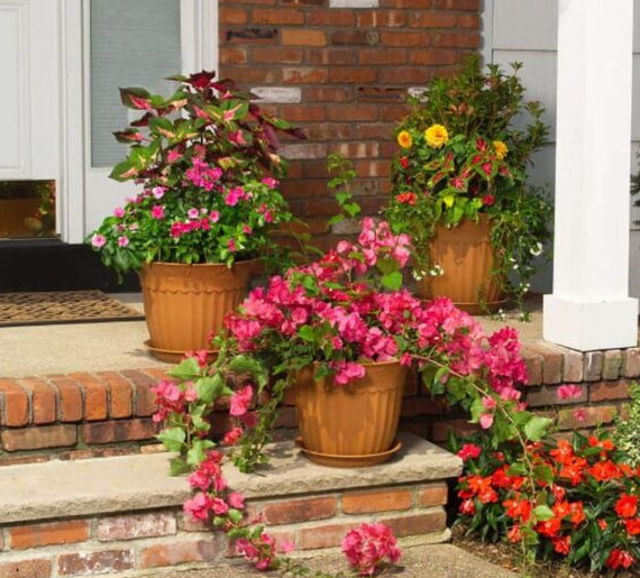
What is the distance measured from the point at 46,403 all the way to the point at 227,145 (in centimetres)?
111

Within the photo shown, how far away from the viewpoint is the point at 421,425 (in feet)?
14.6

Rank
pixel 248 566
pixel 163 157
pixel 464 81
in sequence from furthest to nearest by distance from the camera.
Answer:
pixel 464 81, pixel 163 157, pixel 248 566

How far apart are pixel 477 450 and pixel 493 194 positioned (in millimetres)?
1285

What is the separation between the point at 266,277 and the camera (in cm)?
543

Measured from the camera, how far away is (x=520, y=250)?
5183 millimetres

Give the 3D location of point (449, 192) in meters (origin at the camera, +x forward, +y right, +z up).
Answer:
(5.10, 0.47, 0.35)

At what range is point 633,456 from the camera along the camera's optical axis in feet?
14.7

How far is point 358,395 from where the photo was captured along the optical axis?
387 cm

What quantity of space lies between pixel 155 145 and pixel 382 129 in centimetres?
145

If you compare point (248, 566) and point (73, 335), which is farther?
point (73, 335)

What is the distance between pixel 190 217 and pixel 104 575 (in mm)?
1212

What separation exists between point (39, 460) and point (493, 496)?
1289mm

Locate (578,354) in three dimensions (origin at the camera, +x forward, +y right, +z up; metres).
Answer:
(4.57, 0.85, -0.21)

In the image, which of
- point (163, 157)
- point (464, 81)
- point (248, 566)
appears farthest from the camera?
point (464, 81)

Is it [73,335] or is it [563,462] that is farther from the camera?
[73,335]

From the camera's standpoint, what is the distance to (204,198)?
14.5 ft

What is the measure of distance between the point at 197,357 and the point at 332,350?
416mm

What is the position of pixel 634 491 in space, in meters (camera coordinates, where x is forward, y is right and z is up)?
(3.95, 0.89, -0.57)

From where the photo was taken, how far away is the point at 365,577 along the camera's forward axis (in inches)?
146

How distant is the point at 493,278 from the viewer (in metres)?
5.20

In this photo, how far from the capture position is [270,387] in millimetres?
4159
